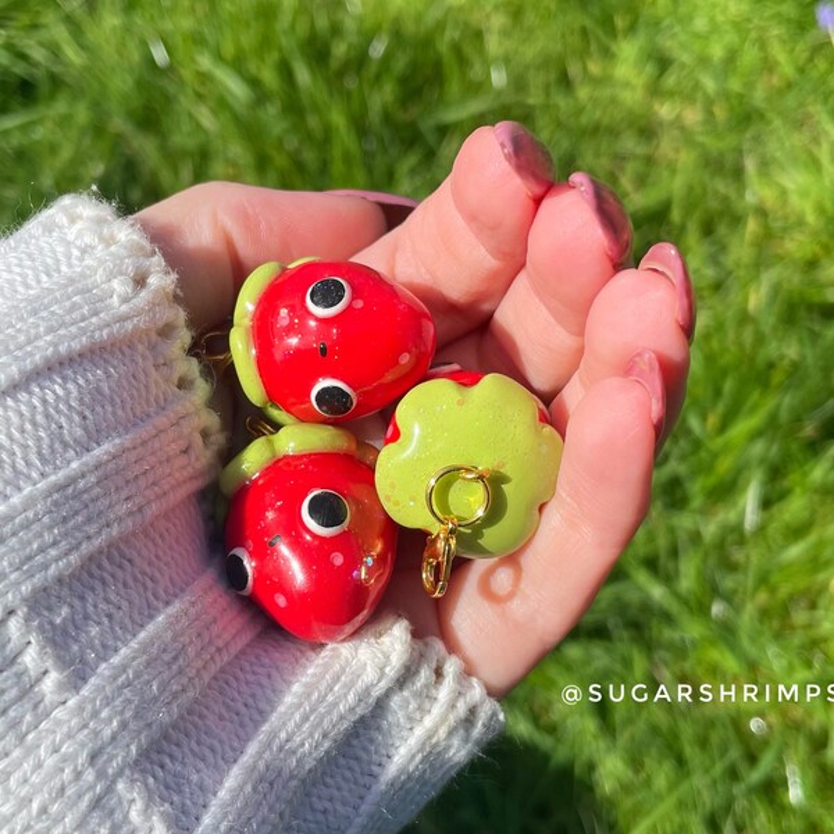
Tell me the distance between the gold clasp located at (449, 527) and the gold jump ring located at (464, 477). Report lengths in inches. 0.3in
I'm curious how wide the polymer clay charm located at (309, 530) is. Report lengths in inches. 1.0in
Determine the length of the gold clasp located at (449, 527). Report lengths in inches. 0.8in
Please report the distance between the lens and the gold jump ring. Report lengths in inches. 10.0in
How far should the jaws open to grab the gold jump ring (inches)? 0.4in
